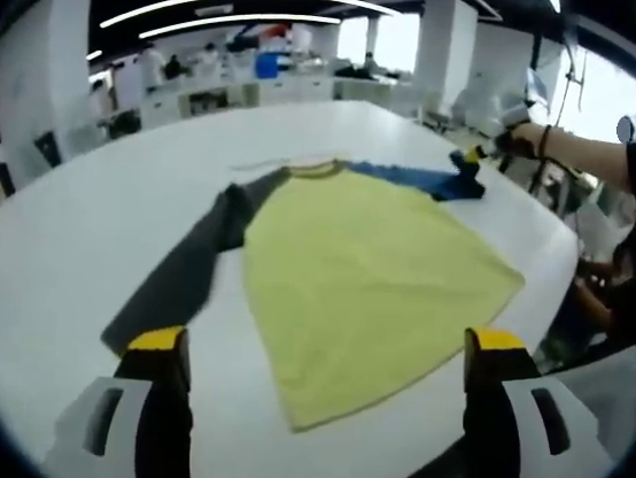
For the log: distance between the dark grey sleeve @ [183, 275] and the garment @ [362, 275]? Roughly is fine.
23 centimeters

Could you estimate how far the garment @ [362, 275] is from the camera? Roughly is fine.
29 centimeters

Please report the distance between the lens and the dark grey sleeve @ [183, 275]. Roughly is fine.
27 centimeters

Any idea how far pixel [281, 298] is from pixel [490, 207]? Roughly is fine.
47 centimeters

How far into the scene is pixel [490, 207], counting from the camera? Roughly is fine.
43 centimeters

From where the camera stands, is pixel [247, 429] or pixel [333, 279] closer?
Pixel [247, 429]

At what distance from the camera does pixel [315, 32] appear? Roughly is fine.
453 centimeters

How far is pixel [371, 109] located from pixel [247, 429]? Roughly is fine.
114 centimeters

